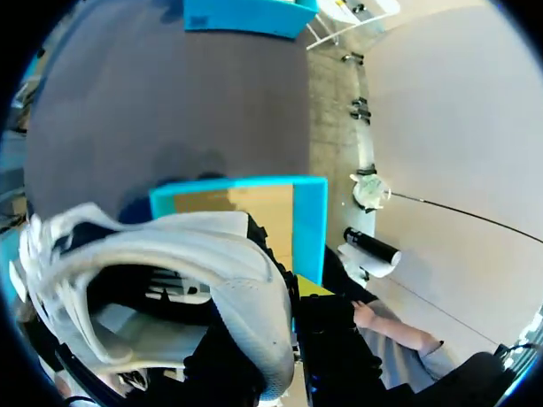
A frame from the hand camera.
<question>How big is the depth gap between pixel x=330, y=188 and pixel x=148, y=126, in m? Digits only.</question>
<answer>1.117</answer>
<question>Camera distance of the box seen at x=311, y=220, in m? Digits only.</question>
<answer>0.387</answer>
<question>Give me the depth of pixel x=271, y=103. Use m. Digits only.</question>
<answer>0.402</answer>
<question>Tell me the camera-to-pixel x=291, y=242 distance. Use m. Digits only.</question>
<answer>0.491</answer>
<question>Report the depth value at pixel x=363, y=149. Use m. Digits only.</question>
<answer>1.468</answer>
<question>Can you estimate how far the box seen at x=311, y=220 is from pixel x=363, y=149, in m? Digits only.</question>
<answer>1.407</answer>
